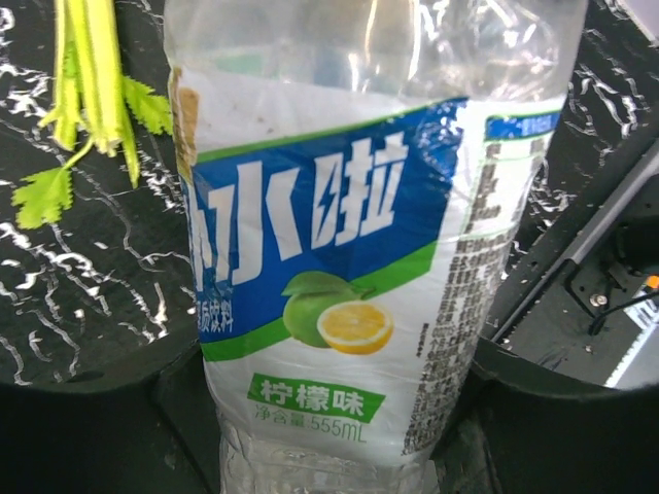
<question>What is the distance between the camera and the spot at pixel (141, 300)? In m, please.</question>
<answer>0.347 metres or so.</answer>
<question>camera to the spot at pixel (207, 37) distance pls
In m, please.</question>
<answer>Close to 0.060 metres.</answer>
<question>Estimate how far from the lens the spot at pixel (367, 376) is. In m, please.</question>
<answer>It's roughly 0.072 metres from the lens.</answer>
